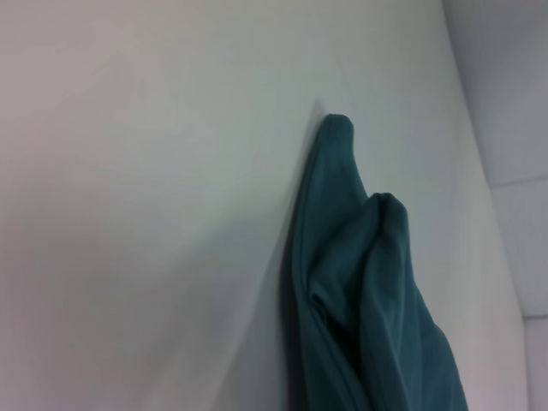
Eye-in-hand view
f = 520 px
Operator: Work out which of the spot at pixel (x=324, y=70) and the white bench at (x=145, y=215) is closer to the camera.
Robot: white bench at (x=145, y=215)
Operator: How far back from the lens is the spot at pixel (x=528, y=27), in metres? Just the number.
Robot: 0.838
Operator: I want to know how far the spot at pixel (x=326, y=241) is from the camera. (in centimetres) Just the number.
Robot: 29.6
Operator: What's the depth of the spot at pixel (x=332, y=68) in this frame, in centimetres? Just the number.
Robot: 36.4
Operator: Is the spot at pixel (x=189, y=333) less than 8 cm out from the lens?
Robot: no
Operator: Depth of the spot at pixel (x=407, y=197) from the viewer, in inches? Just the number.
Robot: 19.1
